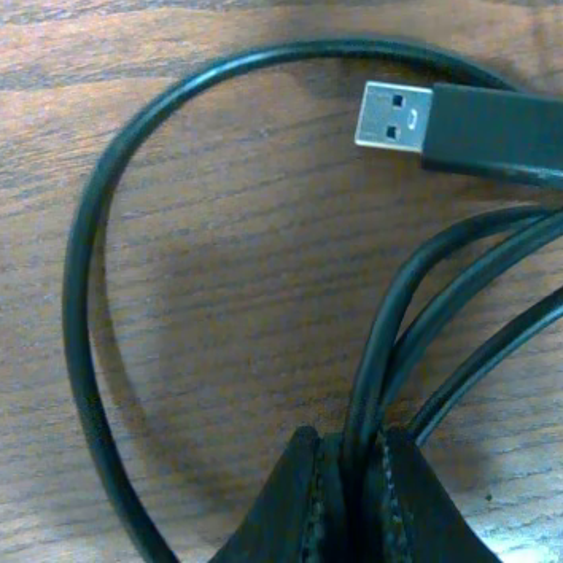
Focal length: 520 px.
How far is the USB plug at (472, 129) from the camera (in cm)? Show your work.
True size: about 1.6 cm
Edge pixels: (466, 174), (479, 88)
Size in pixels = sqrt((479 - 466)^2 + (174 - 88)^2) = 87 px
Depth = focal length * true size / size in pixels = 520 * 1.6 / 87 = 9.6 cm
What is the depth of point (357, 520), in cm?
8.6
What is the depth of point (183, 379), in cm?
10.7
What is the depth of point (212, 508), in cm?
10.6
